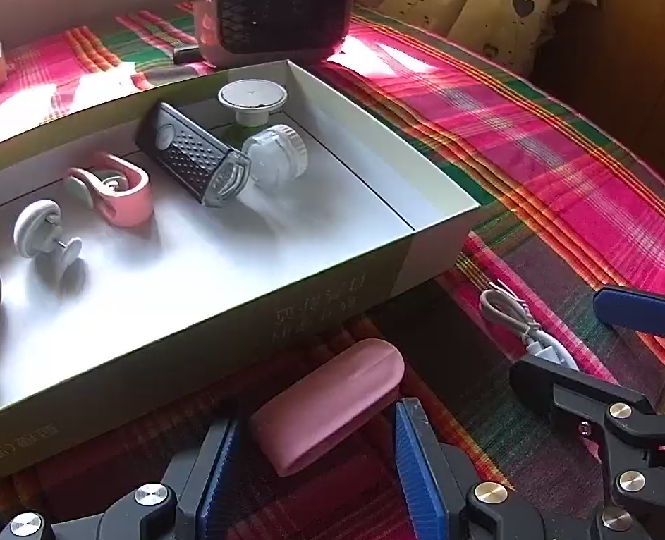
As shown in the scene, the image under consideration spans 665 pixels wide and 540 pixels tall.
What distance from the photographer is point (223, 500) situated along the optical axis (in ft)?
0.269

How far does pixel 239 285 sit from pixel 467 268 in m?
0.098

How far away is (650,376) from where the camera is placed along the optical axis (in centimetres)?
15.9

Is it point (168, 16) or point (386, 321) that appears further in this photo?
point (168, 16)

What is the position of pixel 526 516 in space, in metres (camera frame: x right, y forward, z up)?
(0.037, 0.066, -0.045)

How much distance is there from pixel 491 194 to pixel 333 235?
0.101 m

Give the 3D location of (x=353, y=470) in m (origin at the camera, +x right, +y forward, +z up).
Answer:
(0.007, 0.122, -0.061)

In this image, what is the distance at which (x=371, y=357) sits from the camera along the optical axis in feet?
0.402

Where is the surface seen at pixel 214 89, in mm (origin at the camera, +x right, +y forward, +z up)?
(-62, 213, 97)

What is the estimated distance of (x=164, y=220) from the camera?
18.0cm

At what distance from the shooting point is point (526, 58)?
819mm

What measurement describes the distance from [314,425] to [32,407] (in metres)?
0.074

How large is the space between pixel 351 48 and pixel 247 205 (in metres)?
0.246

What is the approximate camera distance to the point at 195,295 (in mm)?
156

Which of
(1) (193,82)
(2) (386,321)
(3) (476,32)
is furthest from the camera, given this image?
(3) (476,32)

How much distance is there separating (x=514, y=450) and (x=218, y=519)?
0.103 meters

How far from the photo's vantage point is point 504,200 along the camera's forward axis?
22.5 centimetres

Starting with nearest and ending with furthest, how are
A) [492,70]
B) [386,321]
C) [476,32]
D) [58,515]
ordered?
[58,515]
[386,321]
[492,70]
[476,32]

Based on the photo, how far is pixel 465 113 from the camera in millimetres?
297

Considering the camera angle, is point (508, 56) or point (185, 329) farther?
point (508, 56)

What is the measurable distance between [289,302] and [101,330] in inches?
2.90

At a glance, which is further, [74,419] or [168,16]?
[168,16]

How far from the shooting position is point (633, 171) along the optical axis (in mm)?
294
